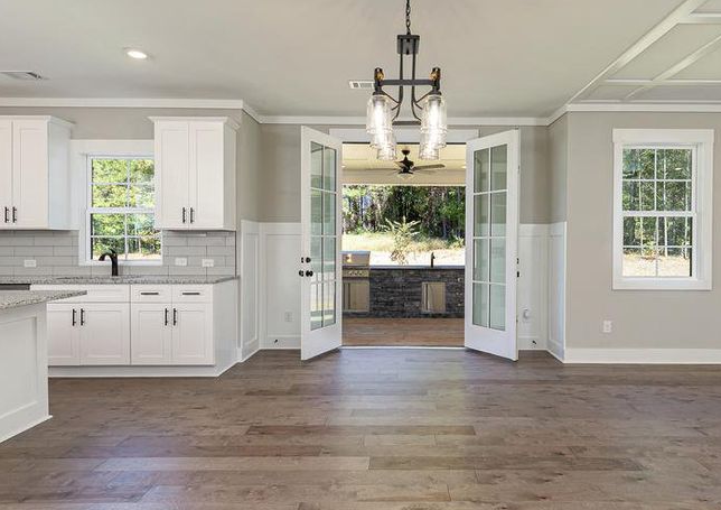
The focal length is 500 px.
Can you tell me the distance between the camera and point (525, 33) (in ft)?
10.5

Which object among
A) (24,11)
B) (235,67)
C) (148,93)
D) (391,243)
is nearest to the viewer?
(24,11)

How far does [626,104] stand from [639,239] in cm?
134

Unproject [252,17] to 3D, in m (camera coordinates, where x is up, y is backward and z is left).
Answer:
(1.46, -3.14, 0.66)

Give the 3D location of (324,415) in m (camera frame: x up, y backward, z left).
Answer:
(-1.10, -3.54, 0.24)

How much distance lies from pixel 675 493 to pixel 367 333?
14.8 feet

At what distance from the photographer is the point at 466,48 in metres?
3.48

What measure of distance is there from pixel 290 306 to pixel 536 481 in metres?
3.62

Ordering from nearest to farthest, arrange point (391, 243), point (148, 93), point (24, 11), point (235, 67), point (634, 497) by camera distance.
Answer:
point (634, 497), point (24, 11), point (235, 67), point (148, 93), point (391, 243)

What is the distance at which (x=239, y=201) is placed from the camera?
200 inches

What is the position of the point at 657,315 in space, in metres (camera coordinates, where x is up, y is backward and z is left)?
(-0.60, -4.79, -2.95)

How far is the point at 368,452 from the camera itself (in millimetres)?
2907

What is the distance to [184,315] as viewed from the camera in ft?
15.0

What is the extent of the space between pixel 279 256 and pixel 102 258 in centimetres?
169

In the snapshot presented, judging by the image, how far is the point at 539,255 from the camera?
5404mm

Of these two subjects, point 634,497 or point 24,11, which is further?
point 24,11

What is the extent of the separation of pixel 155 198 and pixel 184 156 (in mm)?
474

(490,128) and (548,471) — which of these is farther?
(490,128)

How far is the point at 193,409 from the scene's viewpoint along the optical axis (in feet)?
12.3

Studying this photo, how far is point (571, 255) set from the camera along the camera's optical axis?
15.9 ft

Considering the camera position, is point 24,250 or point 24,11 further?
point 24,250

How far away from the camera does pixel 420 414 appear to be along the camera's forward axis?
3493 millimetres

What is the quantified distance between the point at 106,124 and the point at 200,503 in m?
4.02
